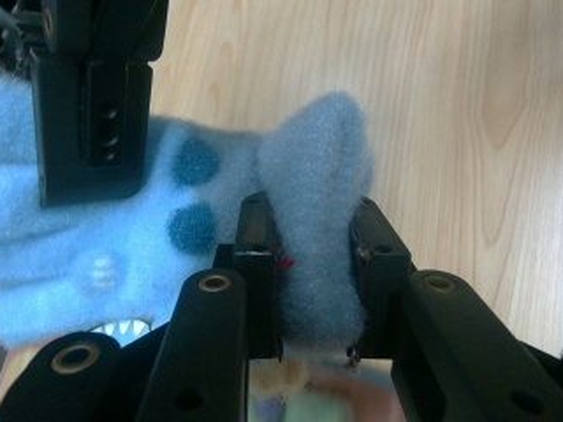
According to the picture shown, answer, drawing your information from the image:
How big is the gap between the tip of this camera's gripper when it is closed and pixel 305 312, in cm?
4.2

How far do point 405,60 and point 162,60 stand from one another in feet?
0.77

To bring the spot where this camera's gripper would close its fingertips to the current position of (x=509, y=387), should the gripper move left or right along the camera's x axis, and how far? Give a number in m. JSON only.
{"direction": "right", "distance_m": 0.022}

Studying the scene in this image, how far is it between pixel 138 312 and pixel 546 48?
269 mm

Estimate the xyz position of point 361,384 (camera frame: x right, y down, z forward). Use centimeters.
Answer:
(4.5, 9.8, 21.7)

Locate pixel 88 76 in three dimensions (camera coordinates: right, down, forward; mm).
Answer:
(-43, -30, 83)

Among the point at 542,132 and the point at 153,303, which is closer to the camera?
the point at 153,303

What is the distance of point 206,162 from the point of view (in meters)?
0.10

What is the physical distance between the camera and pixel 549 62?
0.757 ft

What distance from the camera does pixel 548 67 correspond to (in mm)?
230

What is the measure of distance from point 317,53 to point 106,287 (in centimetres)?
24.7

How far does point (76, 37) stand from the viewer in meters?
0.08

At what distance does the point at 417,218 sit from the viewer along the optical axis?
0.24m

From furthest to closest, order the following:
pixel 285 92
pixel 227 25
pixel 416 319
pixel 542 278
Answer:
pixel 227 25 > pixel 285 92 > pixel 542 278 > pixel 416 319

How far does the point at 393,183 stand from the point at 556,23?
136 mm

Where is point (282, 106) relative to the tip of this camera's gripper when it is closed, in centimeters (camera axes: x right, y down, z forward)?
(-0.5, -9.0, 18.7)

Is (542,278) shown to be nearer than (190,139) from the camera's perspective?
No

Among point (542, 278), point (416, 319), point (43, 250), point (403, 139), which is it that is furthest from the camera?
point (403, 139)

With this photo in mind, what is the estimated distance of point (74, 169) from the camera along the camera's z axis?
9.5 cm

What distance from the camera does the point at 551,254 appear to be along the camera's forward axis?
0.671 ft

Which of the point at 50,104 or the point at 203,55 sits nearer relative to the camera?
the point at 50,104

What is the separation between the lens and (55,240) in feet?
0.39

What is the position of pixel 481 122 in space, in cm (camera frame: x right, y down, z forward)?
(12.2, -5.5, 23.7)

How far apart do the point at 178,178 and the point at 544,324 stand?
0.656 ft

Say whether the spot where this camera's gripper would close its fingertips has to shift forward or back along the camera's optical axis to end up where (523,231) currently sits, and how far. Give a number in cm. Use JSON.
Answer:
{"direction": "forward", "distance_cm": 9.9}

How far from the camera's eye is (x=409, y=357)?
69 mm

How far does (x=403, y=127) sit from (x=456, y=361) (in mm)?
226
